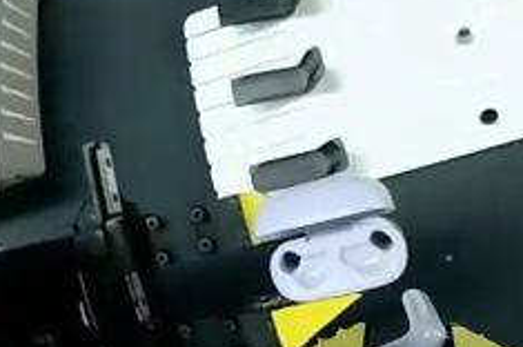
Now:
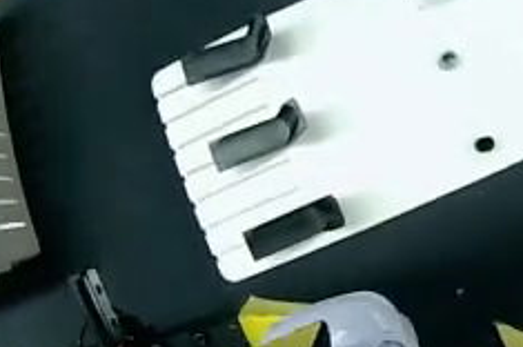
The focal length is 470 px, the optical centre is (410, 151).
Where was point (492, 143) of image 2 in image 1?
[496, 117]
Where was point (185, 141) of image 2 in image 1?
[208, 79]
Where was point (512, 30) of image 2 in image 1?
out of view
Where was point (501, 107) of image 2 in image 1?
[508, 85]
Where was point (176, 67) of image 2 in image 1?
[211, 12]
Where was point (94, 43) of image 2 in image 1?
out of view
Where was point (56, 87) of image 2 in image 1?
[91, 19]
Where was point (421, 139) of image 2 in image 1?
[429, 104]
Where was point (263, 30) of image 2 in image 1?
out of view
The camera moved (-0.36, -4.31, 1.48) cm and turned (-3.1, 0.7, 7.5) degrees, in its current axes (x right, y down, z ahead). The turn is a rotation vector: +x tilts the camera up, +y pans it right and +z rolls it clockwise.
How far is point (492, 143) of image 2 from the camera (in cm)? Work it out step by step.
Match in image 1: (496, 117)
Lens distortion: small
Without the rotation = (496, 117) rotated by (3.1, -0.7, -7.5) degrees = (484, 81)
Disparity in y = 81 − 143 = -62 px
Pixels from centre = 81 − 151 = -70 px
Depth = (focal length × move down − pixels from centre × move ahead) / disparity = (470 × (-4.31) − (-70) × 1.48) / (-62) = (-2025.7 − (-103.6)) / (-62) = -1922.1 / (-62) = 31.0 cm
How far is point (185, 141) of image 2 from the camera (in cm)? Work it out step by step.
Match in image 1: (208, 79)
Lens distortion: too large to triangulate
Depth ≈ 30.4 cm
